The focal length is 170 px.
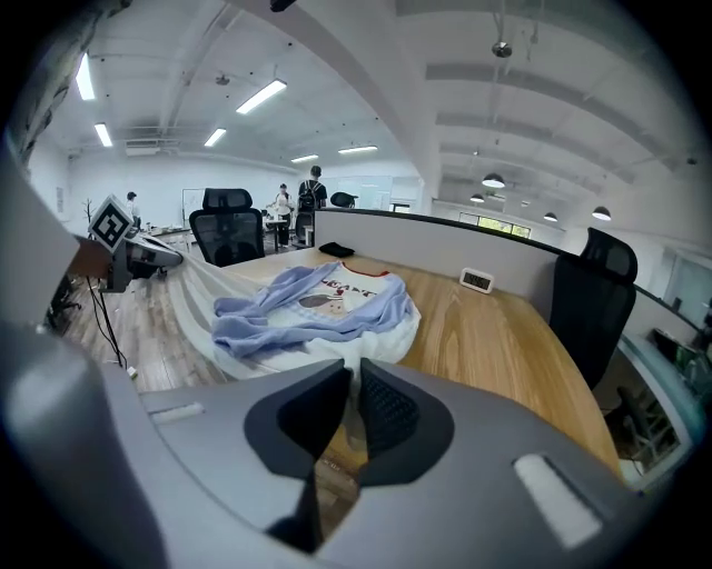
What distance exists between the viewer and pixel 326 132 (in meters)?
4.342

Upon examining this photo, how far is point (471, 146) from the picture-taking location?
336.6 centimetres

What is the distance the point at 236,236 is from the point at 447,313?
1.290 meters

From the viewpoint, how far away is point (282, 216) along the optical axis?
3.953 metres

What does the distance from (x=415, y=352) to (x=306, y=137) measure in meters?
6.781

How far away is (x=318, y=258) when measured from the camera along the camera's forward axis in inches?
33.14

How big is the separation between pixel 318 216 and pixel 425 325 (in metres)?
0.922

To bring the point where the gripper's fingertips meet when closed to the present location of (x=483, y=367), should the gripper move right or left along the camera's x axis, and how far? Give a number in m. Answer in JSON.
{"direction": "right", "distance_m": 0.252}

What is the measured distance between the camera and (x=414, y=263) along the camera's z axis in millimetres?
828

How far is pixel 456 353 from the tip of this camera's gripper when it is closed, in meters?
0.298

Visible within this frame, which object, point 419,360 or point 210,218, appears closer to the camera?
point 419,360

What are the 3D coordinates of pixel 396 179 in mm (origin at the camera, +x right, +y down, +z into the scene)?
(1315, -3170, 4872)

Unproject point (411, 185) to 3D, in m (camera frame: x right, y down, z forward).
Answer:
(1.738, -2.925, 4.748)

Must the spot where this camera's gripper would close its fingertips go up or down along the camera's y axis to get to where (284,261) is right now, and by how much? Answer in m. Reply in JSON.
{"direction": "up", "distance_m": 0.130}

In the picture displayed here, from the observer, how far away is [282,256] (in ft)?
2.703

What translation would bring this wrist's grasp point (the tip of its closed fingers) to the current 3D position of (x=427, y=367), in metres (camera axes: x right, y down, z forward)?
(0.134, 0.104, 0.156)

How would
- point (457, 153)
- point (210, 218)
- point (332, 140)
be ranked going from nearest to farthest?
point (210, 218)
point (457, 153)
point (332, 140)

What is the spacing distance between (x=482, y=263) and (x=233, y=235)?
147.1cm

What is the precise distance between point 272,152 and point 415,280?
709.0 cm

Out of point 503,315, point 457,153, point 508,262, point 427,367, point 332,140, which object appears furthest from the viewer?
point 332,140

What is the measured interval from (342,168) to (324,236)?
5.660 m

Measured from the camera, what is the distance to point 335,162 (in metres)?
5.373

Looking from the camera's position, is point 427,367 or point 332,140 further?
point 332,140

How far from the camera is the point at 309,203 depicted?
8.517ft

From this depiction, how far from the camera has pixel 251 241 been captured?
111.3 cm

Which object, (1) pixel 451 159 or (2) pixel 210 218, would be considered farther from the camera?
(1) pixel 451 159

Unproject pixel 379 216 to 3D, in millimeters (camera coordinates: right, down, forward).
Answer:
(127, -324, 843)
